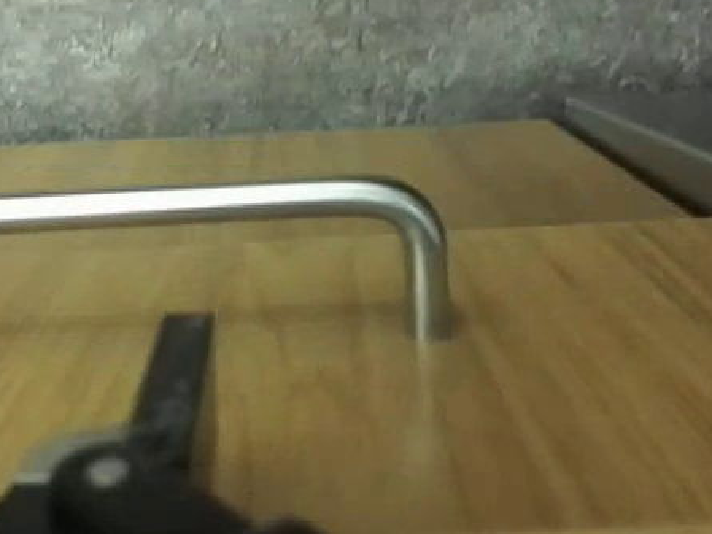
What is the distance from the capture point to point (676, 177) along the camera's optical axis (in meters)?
0.613

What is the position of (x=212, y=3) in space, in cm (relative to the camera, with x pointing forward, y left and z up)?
(92.2, 11.6, 21.1)

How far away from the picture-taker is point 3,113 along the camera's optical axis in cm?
93.6

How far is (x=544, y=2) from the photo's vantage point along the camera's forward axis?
0.944 metres

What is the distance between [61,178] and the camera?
75.5 cm

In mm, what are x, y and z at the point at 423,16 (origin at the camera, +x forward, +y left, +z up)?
(939, -54, 203)

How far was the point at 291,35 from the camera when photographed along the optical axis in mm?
936

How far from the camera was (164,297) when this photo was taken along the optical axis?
0.757 feet

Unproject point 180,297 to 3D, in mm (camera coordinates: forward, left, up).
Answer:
(230, 35, -6)

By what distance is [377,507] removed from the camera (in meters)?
0.156

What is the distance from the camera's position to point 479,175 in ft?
2.246

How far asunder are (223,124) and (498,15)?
24.2 centimetres

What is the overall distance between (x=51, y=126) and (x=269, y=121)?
0.179 m

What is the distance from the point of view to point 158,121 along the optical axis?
0.949 metres
